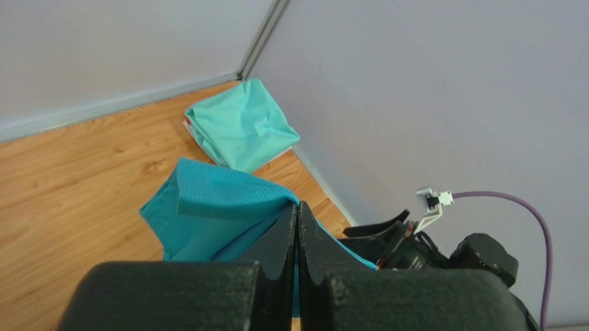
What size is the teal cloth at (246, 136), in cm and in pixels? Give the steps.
True size ≈ 20.0 cm
Edges: (218, 94), (264, 163)
Size in pixels = √((264 - 218)² + (163 - 94)²) = 83 px
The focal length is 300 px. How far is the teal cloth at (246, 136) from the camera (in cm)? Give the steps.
Distance = focal length · true size / size in pixels = 300 · 20.0 / 83 = 72.3 cm
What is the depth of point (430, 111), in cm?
64.6
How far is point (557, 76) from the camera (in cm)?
49.8
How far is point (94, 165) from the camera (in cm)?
58.0
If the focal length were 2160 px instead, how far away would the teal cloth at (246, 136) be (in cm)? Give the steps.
Distance = focal length · true size / size in pixels = 2160 · 20.0 / 83 = 520.5 cm
